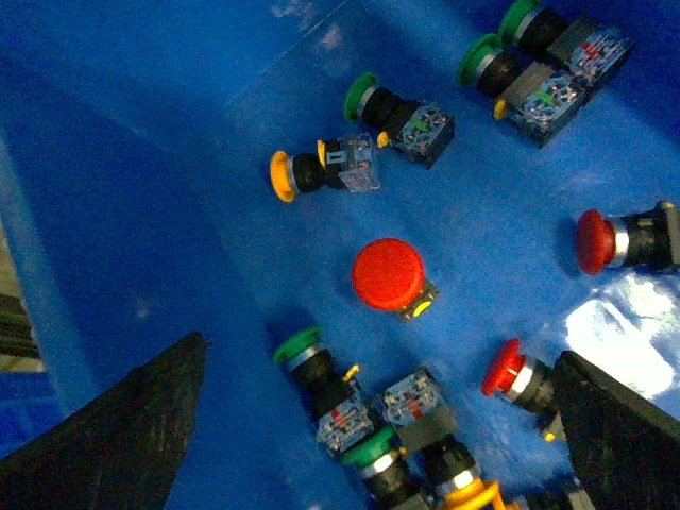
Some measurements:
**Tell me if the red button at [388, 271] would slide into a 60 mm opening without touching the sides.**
Yes.

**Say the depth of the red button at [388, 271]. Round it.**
~8 in.

